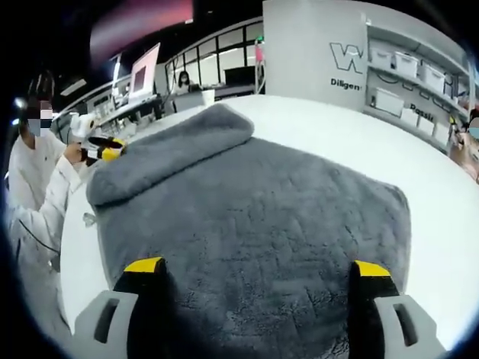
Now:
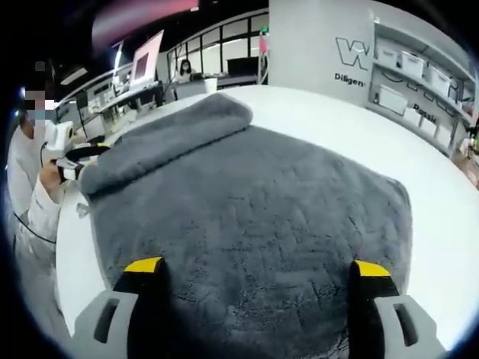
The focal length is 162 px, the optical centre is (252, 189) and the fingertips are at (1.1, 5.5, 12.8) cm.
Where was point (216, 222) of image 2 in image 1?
[217, 234]
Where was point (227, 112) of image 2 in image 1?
[228, 124]
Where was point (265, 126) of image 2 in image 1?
[266, 138]
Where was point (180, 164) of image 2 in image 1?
[184, 176]
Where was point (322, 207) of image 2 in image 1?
[318, 217]
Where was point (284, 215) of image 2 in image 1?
[281, 225]
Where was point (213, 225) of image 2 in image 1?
[214, 237]
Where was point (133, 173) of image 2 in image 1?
[140, 187]
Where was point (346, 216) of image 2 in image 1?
[342, 224]
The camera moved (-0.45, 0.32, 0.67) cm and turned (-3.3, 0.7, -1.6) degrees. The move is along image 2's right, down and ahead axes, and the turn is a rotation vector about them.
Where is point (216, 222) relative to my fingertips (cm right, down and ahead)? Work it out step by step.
Match in image 1: (217, 234)
Lens distortion: small
With the camera's turn undone = (217, 234) rotated by (3.3, -0.7, 1.6) degrees = (214, 223)
Parallax in x = 214 − 216 = -2 px, too small to triangulate
Depth by eye ≈ 13.8 cm
Right of the camera ≈ -3.2 cm
Down from the camera ≈ 3.0 cm
Offset = (right, down, depth) − fingertips = (-3.2, 3.0, 13.8) − (1.1, 5.5, 12.8) = (-4.3, -2.5, 1.0) cm
Between the fingers? no
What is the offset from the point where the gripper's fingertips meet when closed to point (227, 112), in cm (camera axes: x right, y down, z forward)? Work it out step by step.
Match in image 1: (228, 124)
Lens distortion: small
With the camera's turn undone = (228, 124) rotated by (3.3, -0.7, 1.6) degrees = (227, 112)
Parallax in x = 227 − 227 = 0 px, too small to triangulate
Depth by eye ≈ 28.0 cm
Right of the camera ≈ -4.8 cm
Down from the camera ≈ -14.6 cm
Offset = (right, down, depth) − fingertips = (-4.8, -14.6, 28.0) − (1.1, 5.5, 12.8) = (-5.9, -20.1, 15.2) cm
Between the fingers? no
